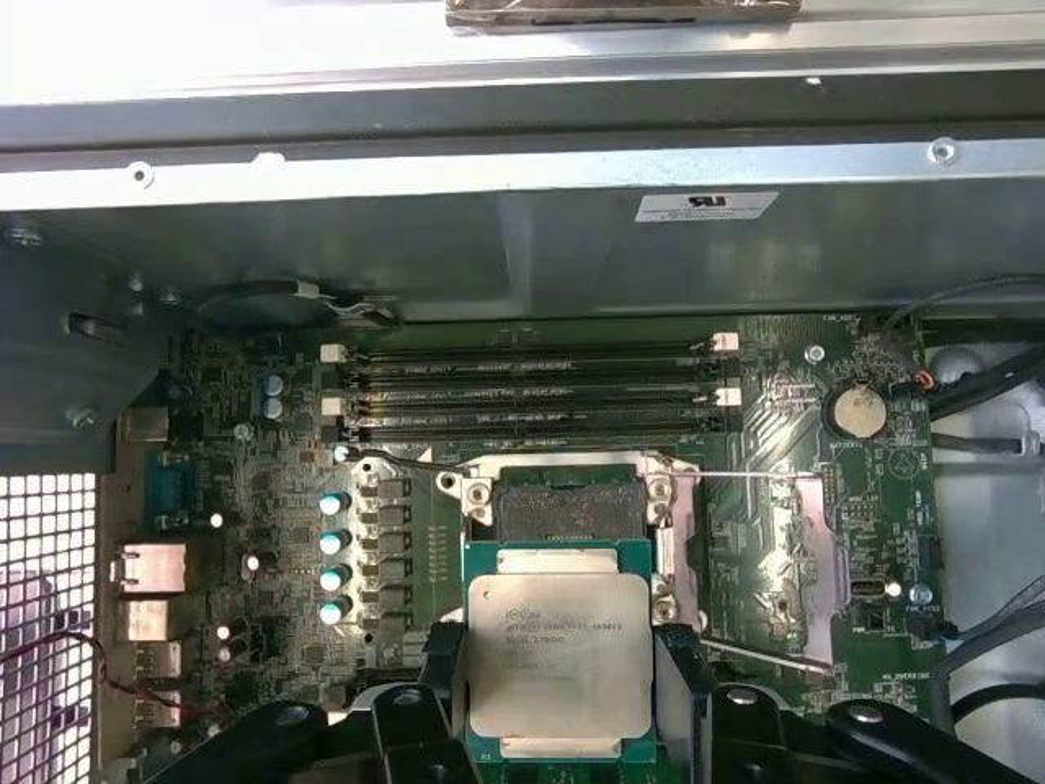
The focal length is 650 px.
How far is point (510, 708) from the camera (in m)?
0.15
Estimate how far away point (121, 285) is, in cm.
18.7
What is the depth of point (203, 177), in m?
0.11
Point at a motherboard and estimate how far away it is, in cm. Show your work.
Position in the image: (346, 481)
Opposite edges: (130, 543), (932, 506)
Apparent size = √((932 - 130)² + (543 - 506)²) = 803 px
Real size ≈ 30.1 cm
Distance = focal length · real size / apparent size = 650 · 30.1 / 803 = 24.4 cm
